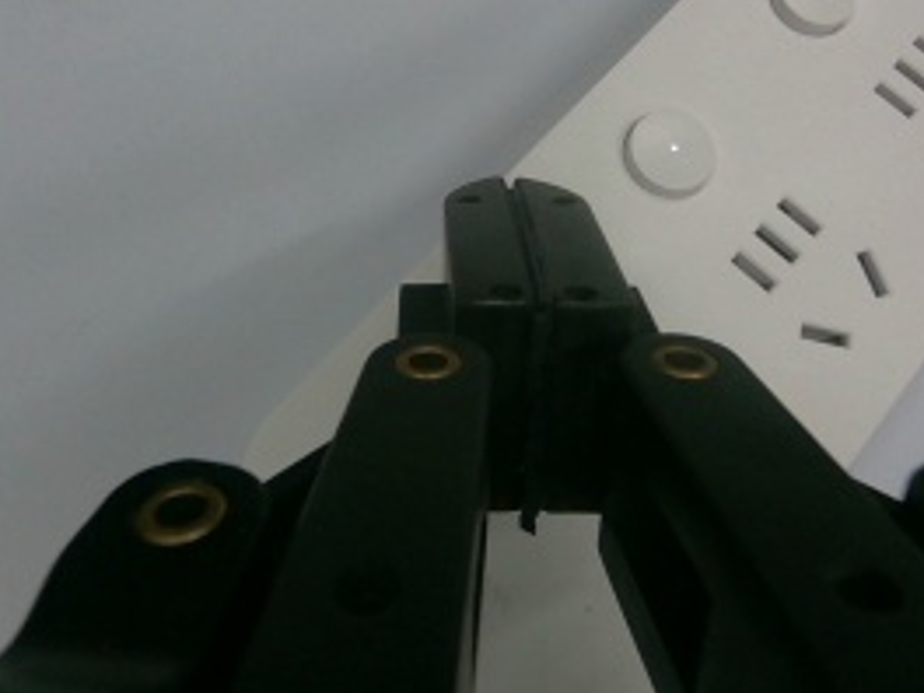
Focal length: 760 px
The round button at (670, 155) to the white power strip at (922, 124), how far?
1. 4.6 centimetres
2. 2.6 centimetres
1
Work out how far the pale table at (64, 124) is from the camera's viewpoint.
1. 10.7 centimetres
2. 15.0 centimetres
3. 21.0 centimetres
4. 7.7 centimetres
2
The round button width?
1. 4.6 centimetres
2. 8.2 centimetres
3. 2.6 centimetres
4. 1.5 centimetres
4
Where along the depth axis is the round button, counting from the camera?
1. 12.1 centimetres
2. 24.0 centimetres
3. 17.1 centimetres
1
